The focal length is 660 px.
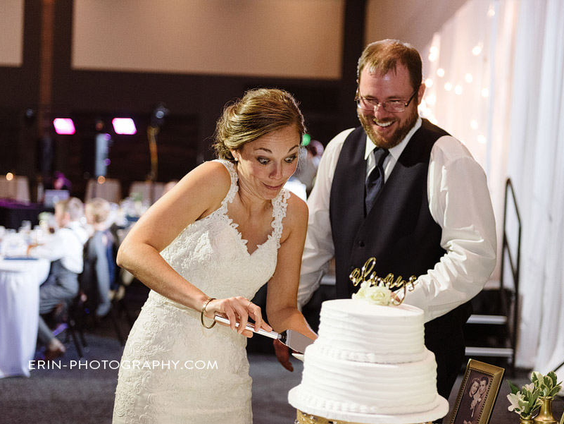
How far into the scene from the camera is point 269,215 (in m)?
1.93

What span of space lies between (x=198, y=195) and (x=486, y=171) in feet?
15.1

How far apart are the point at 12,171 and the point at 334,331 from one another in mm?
5185

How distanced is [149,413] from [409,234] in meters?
0.94

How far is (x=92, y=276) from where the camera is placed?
17.3 feet

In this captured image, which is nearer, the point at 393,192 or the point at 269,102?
the point at 269,102

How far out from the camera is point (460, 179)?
200cm

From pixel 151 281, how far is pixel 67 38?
981cm

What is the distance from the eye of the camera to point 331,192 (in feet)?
7.49

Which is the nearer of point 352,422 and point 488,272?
point 352,422

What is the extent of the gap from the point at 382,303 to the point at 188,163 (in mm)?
10269

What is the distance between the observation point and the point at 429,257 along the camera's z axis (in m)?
2.10

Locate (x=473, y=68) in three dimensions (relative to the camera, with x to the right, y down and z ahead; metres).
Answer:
(1.75, -1.31, 6.03)

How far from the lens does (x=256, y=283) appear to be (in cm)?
188

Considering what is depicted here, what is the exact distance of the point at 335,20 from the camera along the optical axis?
1136 cm

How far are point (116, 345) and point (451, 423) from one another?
4359 millimetres

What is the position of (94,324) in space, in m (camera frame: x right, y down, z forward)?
(-1.50, 0.90, 5.33)

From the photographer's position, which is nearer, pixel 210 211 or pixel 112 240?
pixel 210 211

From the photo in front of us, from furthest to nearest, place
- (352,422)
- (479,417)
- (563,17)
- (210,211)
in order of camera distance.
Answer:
(563,17) > (210,211) > (479,417) > (352,422)

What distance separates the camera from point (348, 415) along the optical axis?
3.86 feet

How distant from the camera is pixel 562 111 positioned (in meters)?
4.53

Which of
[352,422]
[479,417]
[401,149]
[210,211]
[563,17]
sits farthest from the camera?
[563,17]

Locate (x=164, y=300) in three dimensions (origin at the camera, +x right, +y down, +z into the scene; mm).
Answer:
(-332, 251, 1876)
